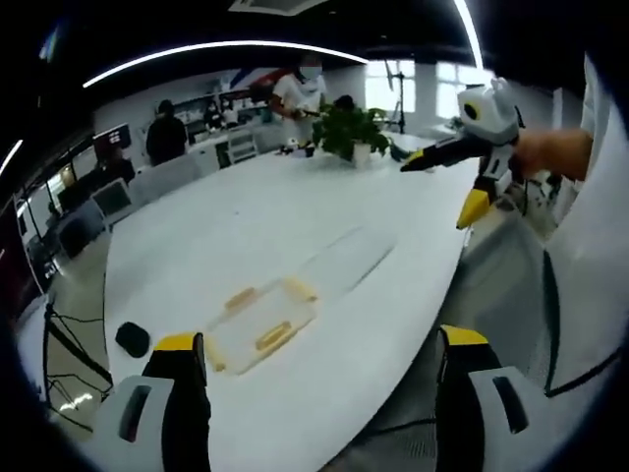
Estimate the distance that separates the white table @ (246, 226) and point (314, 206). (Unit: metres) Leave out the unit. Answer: 0.205
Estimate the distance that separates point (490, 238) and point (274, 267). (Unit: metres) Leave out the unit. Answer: 0.447
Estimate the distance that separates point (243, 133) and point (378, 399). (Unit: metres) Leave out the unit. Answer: 3.029
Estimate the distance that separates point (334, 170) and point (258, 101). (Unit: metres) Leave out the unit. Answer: 3.690
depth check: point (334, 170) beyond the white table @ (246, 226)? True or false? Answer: true
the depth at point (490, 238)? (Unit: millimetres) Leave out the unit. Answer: 312
